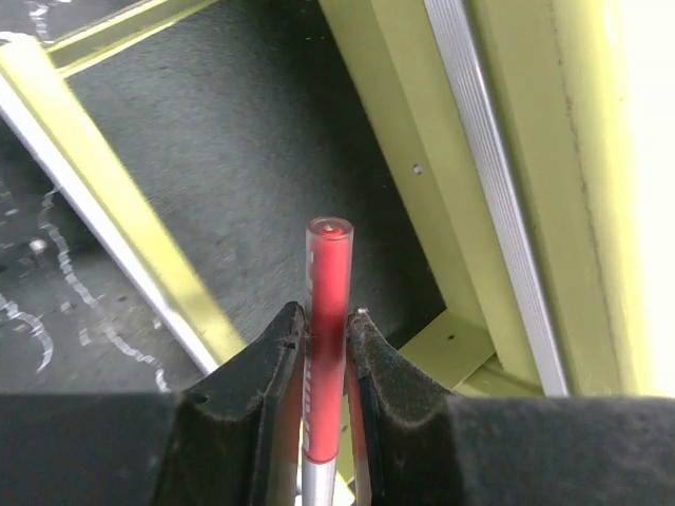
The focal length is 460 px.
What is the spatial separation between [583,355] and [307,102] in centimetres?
17.3

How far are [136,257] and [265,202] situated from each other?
9.7 centimetres

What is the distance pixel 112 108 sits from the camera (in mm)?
202

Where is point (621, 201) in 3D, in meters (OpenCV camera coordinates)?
(0.074, -0.013, 0.119)

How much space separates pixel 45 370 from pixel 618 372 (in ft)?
0.78

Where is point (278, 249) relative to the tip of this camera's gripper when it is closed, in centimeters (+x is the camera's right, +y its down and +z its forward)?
(-2.8, -2.1, 10.5)

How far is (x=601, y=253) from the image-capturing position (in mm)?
132

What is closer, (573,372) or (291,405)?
(291,405)

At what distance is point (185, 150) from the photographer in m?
0.22

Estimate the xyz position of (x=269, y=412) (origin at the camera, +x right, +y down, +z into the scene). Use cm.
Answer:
(-1.0, 2.3, 6.4)

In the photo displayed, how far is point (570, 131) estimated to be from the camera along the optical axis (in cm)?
11.6

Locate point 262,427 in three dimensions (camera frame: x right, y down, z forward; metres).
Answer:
(-0.009, 0.022, 0.056)

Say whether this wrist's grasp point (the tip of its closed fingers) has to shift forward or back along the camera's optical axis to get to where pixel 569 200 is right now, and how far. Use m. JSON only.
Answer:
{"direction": "back", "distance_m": 0.019}

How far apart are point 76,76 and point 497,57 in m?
0.17

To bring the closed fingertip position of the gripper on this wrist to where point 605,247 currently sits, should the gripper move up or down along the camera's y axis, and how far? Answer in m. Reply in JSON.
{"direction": "up", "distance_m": 0.021}

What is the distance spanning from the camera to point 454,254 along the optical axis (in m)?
0.27

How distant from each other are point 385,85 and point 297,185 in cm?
6.8

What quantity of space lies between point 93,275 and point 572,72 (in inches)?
8.07

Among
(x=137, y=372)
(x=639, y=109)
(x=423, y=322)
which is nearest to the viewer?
(x=639, y=109)

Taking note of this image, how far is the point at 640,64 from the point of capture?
0.342 feet

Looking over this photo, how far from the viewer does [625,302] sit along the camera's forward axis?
0.14m

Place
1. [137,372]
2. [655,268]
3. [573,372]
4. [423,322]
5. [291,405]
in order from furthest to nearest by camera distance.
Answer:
1. [423,322]
2. [137,372]
3. [573,372]
4. [655,268]
5. [291,405]

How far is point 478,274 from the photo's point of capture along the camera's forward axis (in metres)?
0.22

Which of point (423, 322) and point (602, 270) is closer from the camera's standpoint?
point (602, 270)

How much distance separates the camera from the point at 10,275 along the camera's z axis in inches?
7.55

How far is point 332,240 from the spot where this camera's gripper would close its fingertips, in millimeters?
36

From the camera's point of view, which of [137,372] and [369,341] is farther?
[137,372]
